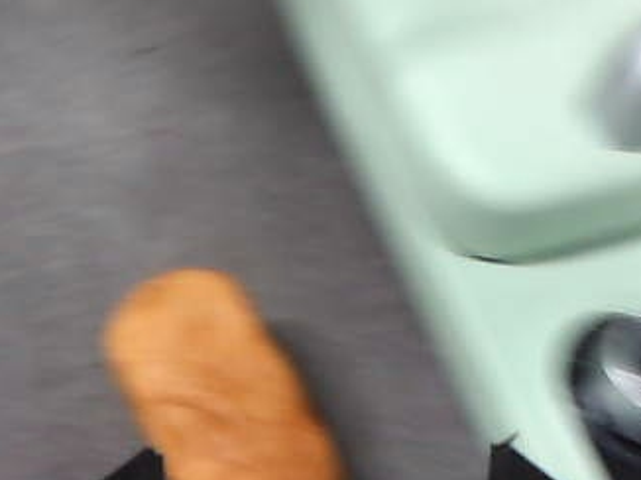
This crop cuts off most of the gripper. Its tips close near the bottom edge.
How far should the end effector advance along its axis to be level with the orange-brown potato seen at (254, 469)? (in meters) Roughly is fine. 0.11
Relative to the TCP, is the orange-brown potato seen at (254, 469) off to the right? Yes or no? No.
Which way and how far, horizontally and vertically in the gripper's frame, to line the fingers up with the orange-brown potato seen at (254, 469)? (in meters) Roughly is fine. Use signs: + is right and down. (-0.02, 0.08)
